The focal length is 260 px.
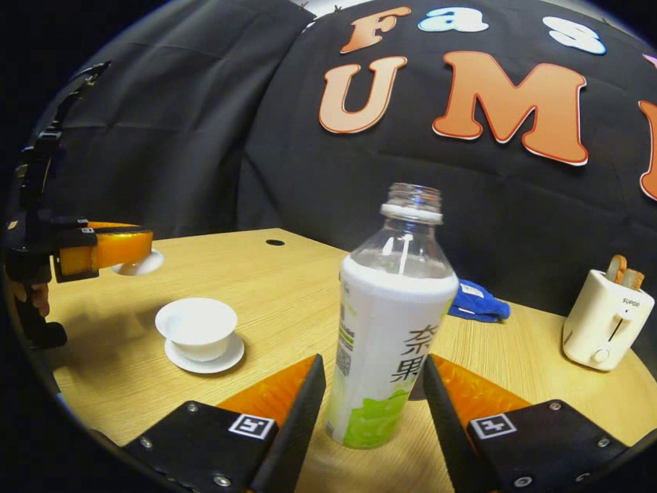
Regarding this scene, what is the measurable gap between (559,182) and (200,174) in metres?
1.022

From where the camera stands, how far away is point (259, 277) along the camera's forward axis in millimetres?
413

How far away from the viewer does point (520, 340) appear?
256 mm

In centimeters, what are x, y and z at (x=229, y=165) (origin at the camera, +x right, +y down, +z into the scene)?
(-37.9, -33.5, 83.6)

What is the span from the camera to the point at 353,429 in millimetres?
111

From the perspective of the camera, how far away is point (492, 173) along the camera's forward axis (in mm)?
363

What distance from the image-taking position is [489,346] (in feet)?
0.826

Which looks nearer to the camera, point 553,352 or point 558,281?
point 553,352

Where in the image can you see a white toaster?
(606, 319)

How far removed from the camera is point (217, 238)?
0.614 m

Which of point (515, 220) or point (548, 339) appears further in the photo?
point (515, 220)

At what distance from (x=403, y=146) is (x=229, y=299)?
461 mm

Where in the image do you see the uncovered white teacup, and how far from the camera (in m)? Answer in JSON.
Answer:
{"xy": [196, 325], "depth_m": 0.205}

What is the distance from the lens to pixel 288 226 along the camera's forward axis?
74.6 cm

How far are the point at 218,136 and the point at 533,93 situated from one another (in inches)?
36.83

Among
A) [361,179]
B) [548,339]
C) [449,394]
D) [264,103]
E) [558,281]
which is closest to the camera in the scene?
[449,394]

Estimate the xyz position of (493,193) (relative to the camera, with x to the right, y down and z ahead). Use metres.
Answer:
(0.291, -0.111, 0.368)

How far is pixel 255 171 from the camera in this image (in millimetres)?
832

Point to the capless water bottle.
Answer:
(390, 331)

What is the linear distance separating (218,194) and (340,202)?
504mm

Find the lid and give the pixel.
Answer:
(138, 263)
